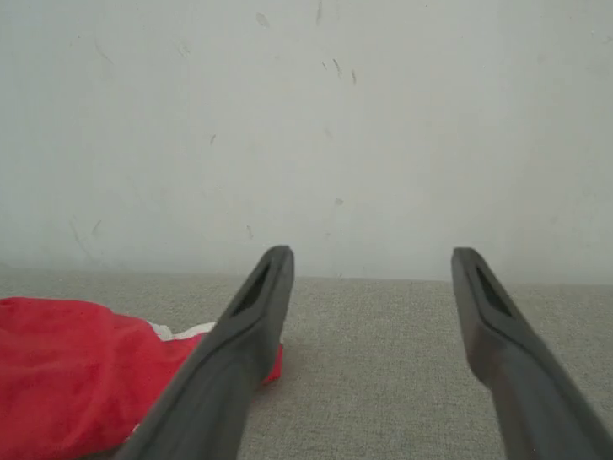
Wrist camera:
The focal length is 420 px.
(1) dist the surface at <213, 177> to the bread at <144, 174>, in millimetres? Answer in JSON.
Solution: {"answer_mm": null}
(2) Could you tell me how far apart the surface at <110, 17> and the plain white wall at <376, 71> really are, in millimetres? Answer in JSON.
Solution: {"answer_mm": 311}
